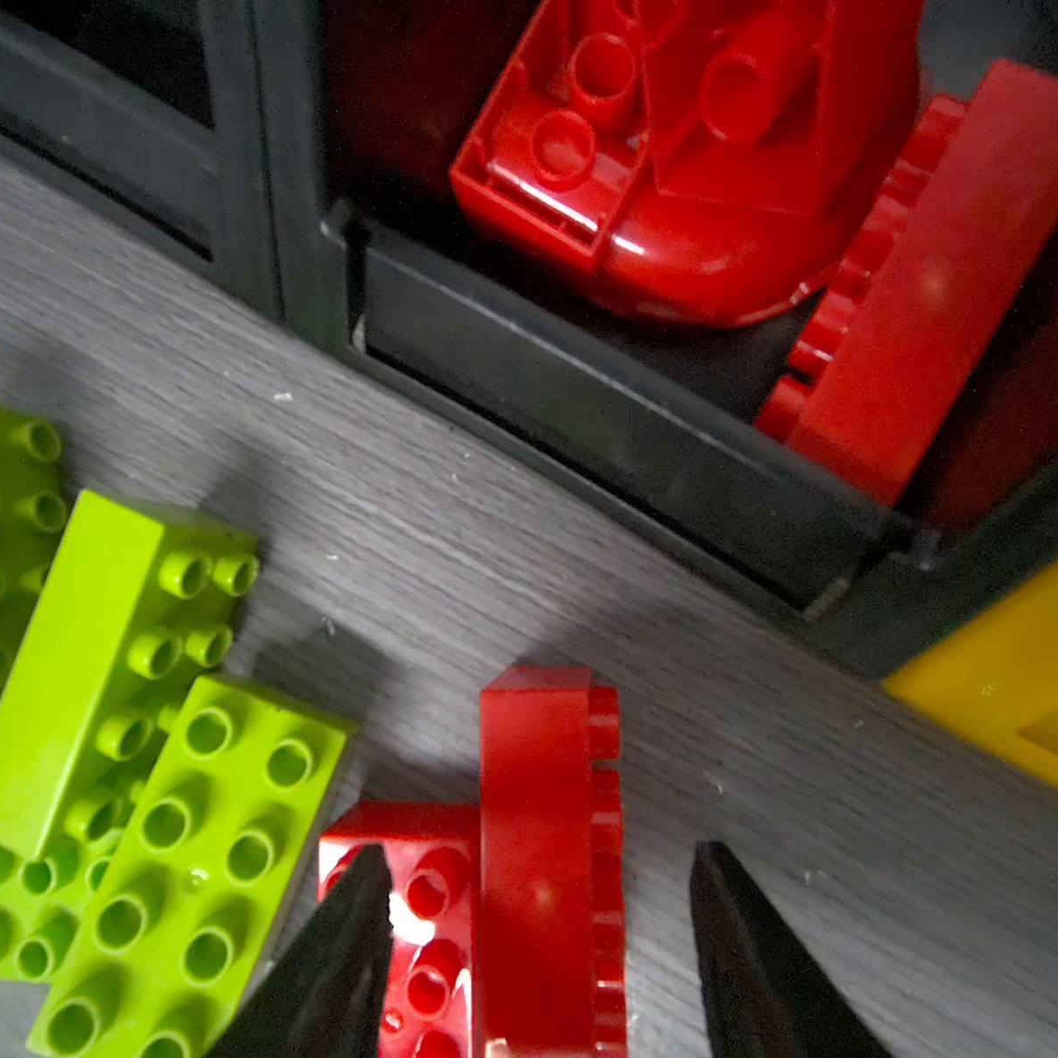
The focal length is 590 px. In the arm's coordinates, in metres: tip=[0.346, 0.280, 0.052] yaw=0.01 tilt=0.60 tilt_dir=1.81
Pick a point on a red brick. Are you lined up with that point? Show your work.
Red brick: at (548, 778)
Going straight down, the gripper lands at: (546, 857)
Error right in the picture ~ 0.001 m
Error up in the picture ~ 0.012 m
Picture right, in the arm's axes = (cos(yaw), sin(yaw)) = (cos(0.01), sin(0.01)) = (1.000, 0.010)
Picture up, in the arm's axes = (-sin(yaw), cos(yaw)) = (-0.010, 1.000)
Move = error right * picture right + error up * picture up = 0.001 * (1.000, 0.010) + 0.012 * (-0.010, 1.000) = (0.001, 0.012) m
Goal = tip + move = (0.346, 0.280) + (0.001, 0.012) = (0.347, 0.292) m
Length of the move = sqrt(0.001**2 + 0.012**2) = 0.012 m
Lined up (within 0.02 m)? 0.012 < 0.02, so yes
